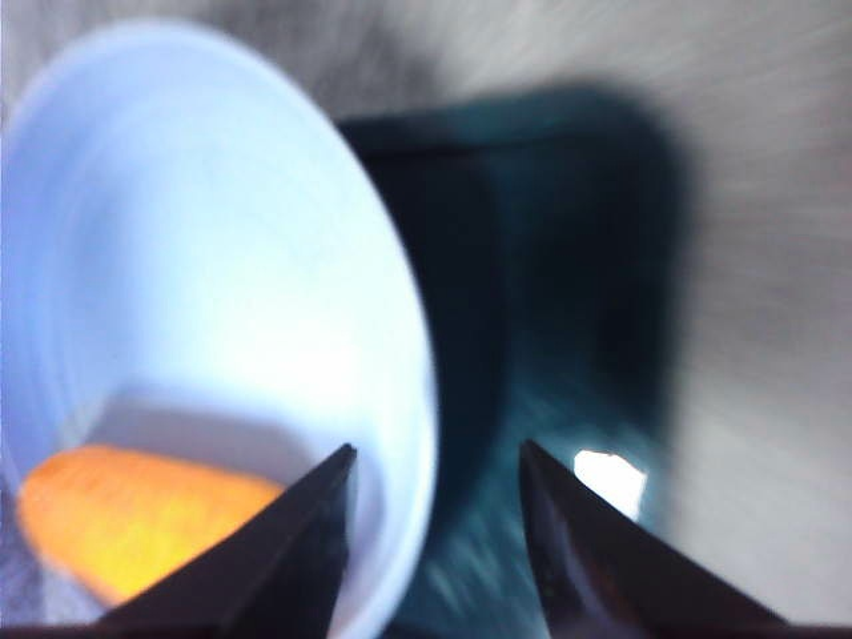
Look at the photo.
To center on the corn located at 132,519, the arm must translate left.
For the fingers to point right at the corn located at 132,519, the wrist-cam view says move down.
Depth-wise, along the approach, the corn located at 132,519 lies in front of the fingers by four centimetres.
